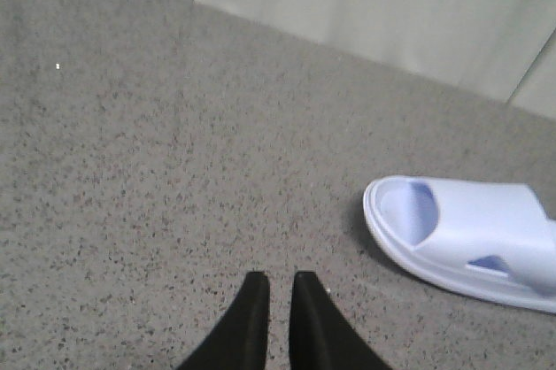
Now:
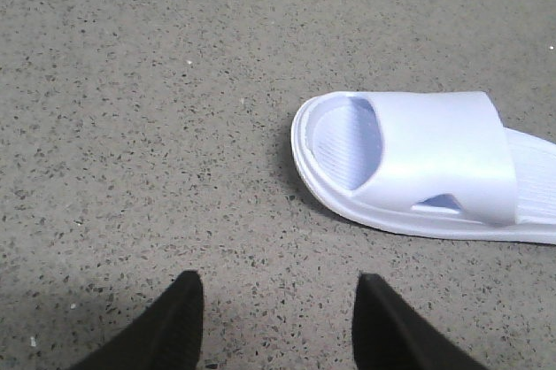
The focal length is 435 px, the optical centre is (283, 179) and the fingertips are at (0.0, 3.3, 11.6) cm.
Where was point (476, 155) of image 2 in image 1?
[520, 228]
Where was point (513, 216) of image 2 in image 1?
out of view
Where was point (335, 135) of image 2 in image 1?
[399, 207]
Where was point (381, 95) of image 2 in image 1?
[436, 180]
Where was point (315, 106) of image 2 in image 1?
[381, 183]
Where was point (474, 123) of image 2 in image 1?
[516, 206]
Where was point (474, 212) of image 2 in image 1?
[521, 276]
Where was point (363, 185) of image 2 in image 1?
[422, 241]
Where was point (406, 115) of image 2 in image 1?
[458, 194]
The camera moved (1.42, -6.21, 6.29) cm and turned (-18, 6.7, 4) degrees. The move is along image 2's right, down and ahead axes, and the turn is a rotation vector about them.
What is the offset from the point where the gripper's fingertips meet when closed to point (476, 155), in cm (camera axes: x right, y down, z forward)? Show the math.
In image 1: (520, 228)
Lens distortion: small
Without the rotation = (520, 228) rotated by (18, -6.7, -4) degrees = (459, 76)
Disparity in y = 76 - 155 = -79 px
Pixels from centre = 76 - 179 = -103 px
Depth = (focal length * move down - pixels from centre * move ahead) / disparity = (435 * (-6.21) - (-103) * 6.29) / (-79) = (-2701.35 - (-647.87)) / (-79) = -2053.48 / (-79) = 26.0 cm
Right of the camera = (x - centre x) * depth / focal length = (476 - 283) * 26.0 / 435 = 11.5 cm
Down from the camera = (y - centre y) * depth / focal length = (155 - 179) * 26.0 / 435 = -1.4 cm
Offset = (right, down, depth) - fingertips = (11.5, -1.4, 26.0) - (0.0, 3.3, 11.6) = (11.5, -4.7, 14.4) cm
Is that point where the fingertips would close? no
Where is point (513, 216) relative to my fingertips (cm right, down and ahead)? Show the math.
In image 1: out of view, so can't triangulate
Depth ~ 24.3 cm
Right of the camera ~ 12.7 cm
Down from the camera ~ 2.1 cm
Offset = (right, down, depth) - fingertips = (12.7, 2.1, 24.3) - (0.0, 3.3, 11.6) = (12.7, -1.2, 12.7) cm
Is that point where the fingertips would close? no
